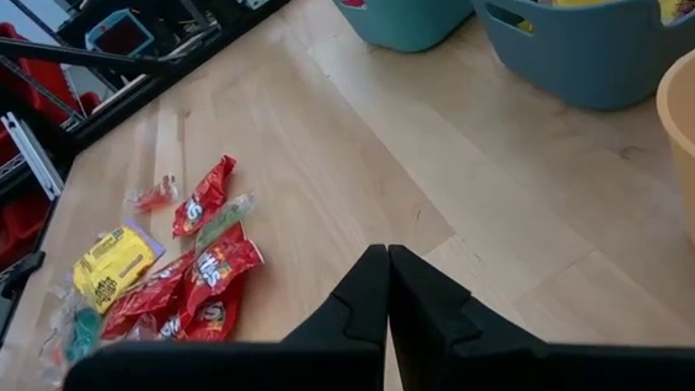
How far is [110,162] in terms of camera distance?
582mm

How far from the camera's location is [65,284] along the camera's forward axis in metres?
0.413

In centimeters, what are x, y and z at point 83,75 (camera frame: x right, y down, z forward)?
(-119.8, -54.4, 178.8)

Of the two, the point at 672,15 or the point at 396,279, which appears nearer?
the point at 396,279

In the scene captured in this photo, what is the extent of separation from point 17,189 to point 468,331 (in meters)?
0.864

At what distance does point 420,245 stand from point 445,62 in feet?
0.600

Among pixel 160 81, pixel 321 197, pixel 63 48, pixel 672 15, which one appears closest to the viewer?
pixel 672 15

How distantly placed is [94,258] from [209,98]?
0.878ft

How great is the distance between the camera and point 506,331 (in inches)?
2.42

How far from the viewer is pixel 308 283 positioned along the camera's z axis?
26.0 centimetres

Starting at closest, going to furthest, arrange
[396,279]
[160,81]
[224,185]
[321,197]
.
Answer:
[396,279] < [321,197] < [224,185] < [160,81]

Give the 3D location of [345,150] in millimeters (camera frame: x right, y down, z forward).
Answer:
(-2, -37, 331)

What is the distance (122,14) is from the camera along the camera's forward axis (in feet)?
8.068

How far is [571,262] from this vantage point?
0.189 m

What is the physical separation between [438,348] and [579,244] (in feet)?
0.535

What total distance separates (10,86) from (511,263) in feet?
2.433

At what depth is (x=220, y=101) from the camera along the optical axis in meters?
0.528

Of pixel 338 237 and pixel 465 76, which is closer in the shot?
pixel 338 237

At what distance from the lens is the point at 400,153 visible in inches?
11.66

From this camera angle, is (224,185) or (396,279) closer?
(396,279)

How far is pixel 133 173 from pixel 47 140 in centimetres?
26.2

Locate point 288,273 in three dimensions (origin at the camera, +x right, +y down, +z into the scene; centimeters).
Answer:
(-4.0, 5.3, 27.4)

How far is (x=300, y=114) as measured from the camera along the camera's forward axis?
1.320 ft
